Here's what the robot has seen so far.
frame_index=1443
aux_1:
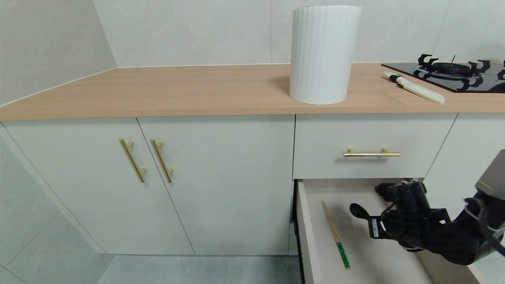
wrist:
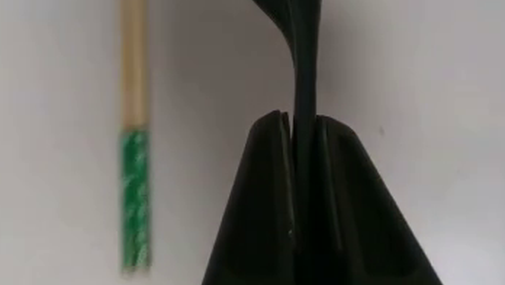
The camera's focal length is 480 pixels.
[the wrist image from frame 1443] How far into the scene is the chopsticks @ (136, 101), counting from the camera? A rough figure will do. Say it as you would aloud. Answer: Two hundred fifty-nine millimetres
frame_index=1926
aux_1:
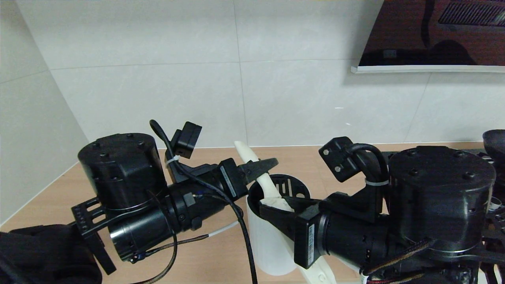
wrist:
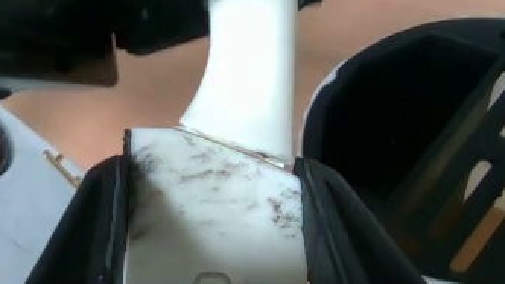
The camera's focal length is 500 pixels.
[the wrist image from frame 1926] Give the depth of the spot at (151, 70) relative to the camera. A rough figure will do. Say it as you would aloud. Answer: Six hundred thirty-one millimetres
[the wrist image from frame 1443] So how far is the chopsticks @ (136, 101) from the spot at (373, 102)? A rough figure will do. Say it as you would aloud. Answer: One hundred twenty-six millimetres
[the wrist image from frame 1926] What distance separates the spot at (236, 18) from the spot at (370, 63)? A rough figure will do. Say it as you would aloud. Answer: One hundred fifty-nine millimetres
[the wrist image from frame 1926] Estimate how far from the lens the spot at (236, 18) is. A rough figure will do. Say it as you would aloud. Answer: One hundred thirty-five millimetres
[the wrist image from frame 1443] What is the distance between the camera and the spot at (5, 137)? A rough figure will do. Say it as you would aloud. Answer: Two hundred sixty-two millimetres
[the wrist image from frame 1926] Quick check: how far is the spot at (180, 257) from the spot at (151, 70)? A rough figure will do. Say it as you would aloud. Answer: Five hundred thirty-six millimetres
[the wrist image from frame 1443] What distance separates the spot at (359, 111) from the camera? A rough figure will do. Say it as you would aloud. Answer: Two hundred forty-eight millimetres
